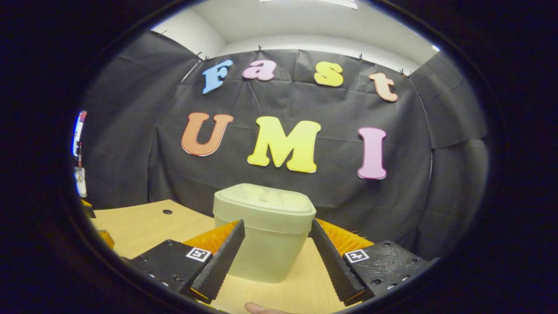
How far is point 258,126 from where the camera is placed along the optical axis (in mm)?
732

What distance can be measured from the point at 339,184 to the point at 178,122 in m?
1.04

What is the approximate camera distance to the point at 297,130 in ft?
2.33

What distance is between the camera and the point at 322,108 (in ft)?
2.32

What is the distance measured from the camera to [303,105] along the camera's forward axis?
0.73 metres

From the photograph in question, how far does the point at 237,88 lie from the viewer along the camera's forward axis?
76.8cm

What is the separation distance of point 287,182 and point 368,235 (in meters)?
0.59

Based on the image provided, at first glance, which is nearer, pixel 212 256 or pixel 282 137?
pixel 212 256

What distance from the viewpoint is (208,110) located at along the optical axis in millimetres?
741

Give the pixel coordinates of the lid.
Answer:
(263,203)

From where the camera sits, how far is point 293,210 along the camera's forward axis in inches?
8.75

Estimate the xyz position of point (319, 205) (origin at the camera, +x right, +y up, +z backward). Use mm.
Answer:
(186, -241, -624)

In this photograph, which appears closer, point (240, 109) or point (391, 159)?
point (391, 159)

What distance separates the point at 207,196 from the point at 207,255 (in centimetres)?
70.7

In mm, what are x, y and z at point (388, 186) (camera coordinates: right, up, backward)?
(562, -150, -555)

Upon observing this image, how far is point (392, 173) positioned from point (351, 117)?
415 millimetres

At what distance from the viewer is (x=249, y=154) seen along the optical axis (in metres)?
0.70

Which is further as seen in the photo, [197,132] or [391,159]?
[197,132]
